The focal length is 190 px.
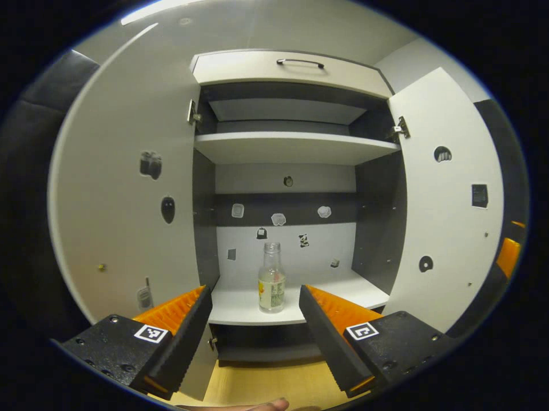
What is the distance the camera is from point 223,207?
0.56 meters

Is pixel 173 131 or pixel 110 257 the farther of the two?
pixel 173 131

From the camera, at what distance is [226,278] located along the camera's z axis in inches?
22.16

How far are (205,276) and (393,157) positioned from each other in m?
0.59

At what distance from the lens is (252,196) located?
571 mm

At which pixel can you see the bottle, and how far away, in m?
(272, 278), 0.359 m

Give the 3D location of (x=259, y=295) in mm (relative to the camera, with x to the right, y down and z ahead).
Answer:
(-28, 232, 368)

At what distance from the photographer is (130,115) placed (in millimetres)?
116

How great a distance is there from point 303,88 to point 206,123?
0.26 metres

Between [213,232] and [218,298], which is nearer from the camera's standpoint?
[218,298]

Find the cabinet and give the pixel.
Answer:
(289, 66)

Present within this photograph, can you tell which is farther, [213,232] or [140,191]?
[213,232]

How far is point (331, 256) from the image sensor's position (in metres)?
0.61

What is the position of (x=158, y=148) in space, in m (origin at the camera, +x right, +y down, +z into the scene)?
(-0.141, -0.082, 0.183)

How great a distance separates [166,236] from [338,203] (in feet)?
1.78

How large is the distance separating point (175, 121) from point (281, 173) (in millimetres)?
400

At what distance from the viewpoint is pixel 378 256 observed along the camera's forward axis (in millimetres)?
455

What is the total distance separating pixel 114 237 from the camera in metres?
0.11

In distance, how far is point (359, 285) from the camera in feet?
1.55
